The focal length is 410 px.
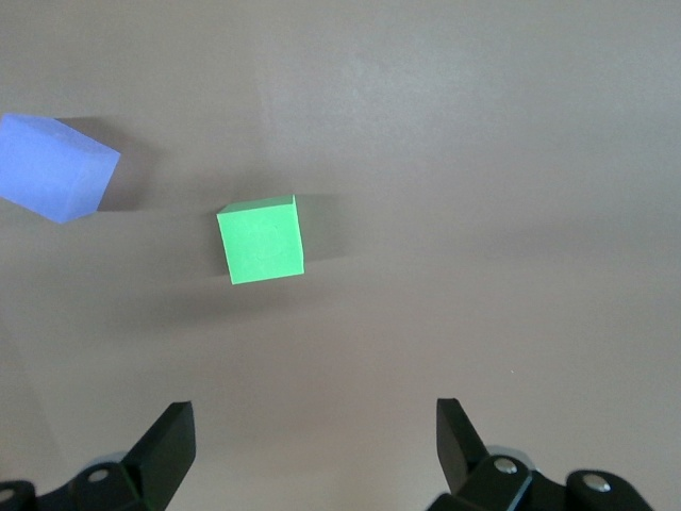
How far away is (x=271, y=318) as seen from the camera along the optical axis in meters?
0.416

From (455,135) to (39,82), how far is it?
36.3 cm

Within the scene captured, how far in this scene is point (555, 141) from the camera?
15.67 inches

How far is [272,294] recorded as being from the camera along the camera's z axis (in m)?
0.409

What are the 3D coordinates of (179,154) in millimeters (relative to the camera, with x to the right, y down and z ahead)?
(-146, -91, 366)

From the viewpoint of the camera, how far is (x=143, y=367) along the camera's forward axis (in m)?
0.416

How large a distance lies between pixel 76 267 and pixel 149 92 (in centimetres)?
17.6

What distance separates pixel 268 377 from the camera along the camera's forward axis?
433 mm

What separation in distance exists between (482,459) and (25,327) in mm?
444

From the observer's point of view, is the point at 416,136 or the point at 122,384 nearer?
the point at 416,136

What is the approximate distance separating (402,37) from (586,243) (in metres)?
0.280

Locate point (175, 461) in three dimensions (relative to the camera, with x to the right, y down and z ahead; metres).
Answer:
(-0.054, 0.066, 0.132)

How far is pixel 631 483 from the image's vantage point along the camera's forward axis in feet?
1.740

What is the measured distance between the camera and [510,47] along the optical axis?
370 mm

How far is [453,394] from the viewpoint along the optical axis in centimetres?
46.4

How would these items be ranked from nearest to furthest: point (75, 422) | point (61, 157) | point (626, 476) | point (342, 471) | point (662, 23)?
1. point (61, 157)
2. point (662, 23)
3. point (75, 422)
4. point (342, 471)
5. point (626, 476)

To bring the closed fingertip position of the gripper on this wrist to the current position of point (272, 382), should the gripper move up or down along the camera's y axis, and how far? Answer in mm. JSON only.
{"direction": "down", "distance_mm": 73}

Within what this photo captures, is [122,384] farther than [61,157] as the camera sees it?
Yes

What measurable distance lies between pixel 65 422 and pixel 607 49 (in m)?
0.648

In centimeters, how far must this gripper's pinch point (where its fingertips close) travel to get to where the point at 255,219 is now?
19.9

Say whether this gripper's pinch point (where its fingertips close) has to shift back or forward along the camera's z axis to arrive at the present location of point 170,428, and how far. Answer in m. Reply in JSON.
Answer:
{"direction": "back", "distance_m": 0.035}

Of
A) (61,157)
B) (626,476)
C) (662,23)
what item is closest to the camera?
(61,157)

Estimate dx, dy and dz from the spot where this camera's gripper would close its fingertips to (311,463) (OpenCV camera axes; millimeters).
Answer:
(-26, 176, 305)

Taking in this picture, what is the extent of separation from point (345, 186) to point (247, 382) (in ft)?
0.746

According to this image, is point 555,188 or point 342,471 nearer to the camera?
point 555,188

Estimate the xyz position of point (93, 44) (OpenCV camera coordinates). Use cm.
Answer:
(-20.6, -17.6, 33.6)

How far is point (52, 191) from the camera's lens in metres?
0.307
